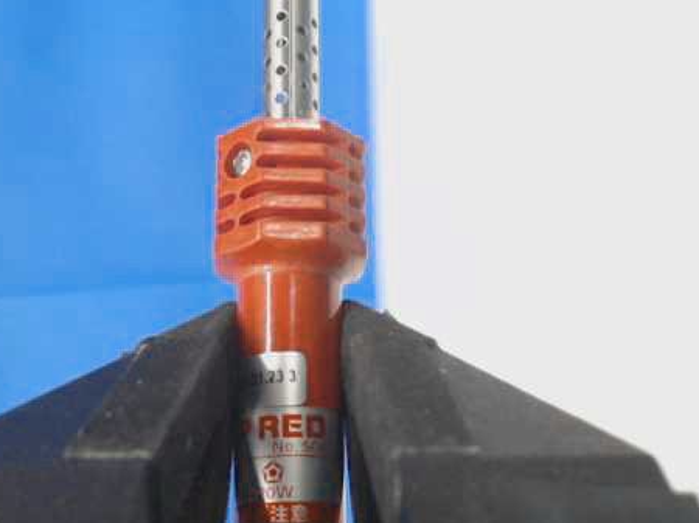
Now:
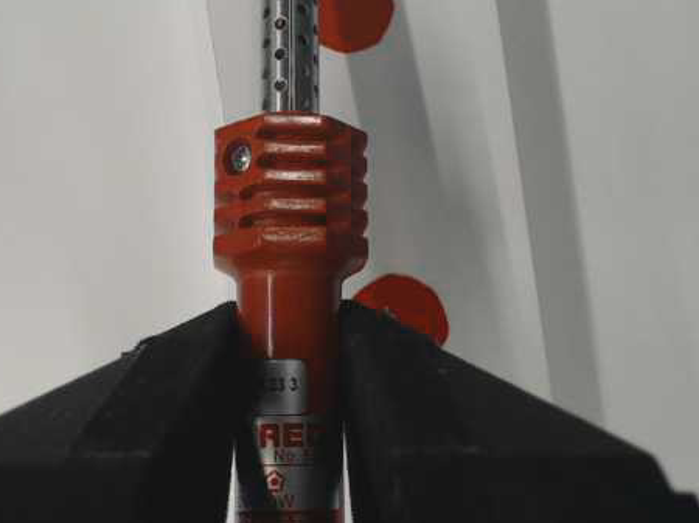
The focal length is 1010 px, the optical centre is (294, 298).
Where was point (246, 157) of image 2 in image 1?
moved
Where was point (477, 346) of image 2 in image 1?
out of view
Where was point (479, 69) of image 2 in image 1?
out of view
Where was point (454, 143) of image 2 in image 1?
out of view
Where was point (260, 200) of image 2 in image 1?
moved
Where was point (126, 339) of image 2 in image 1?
[609, 49]
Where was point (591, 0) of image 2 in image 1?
out of view
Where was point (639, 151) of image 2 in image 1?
out of view
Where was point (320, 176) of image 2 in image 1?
moved
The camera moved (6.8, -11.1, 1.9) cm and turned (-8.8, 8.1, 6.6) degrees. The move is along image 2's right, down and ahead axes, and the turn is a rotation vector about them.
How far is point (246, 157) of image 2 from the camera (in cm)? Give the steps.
In image 1: it moved, so can't triangulate
Depth: about 15.6 cm
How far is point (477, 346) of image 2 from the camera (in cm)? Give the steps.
In image 1: out of view, so can't triangulate
Depth: about 19.2 cm
